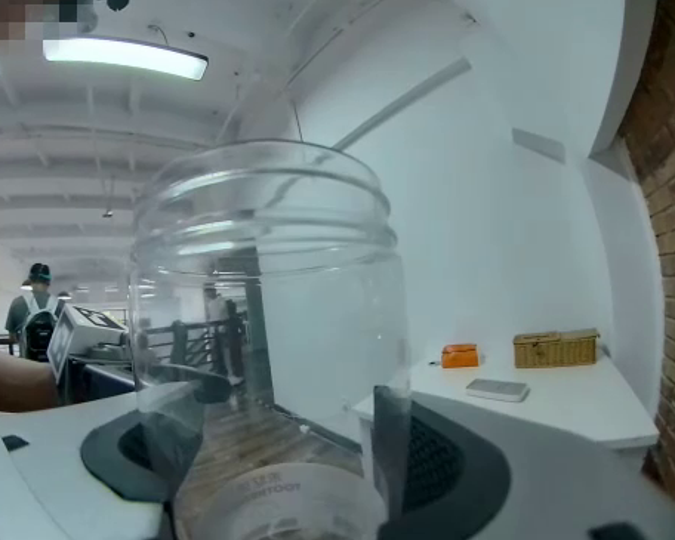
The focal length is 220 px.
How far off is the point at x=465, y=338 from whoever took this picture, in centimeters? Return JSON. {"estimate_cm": 99.3}
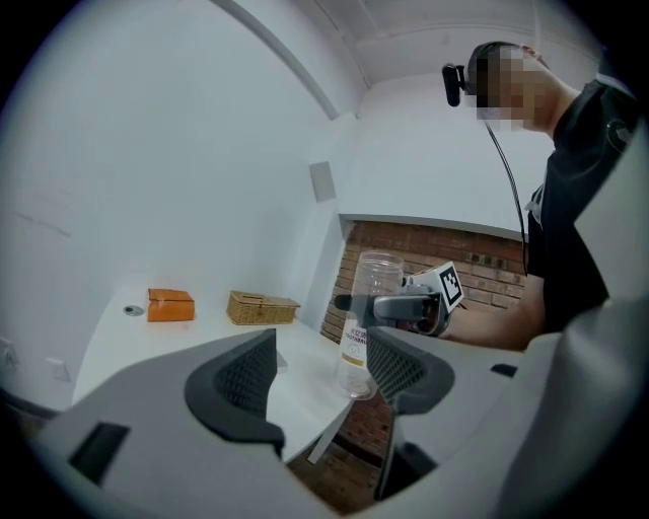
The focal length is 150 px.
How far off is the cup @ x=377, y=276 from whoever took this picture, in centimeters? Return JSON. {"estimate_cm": 19.0}
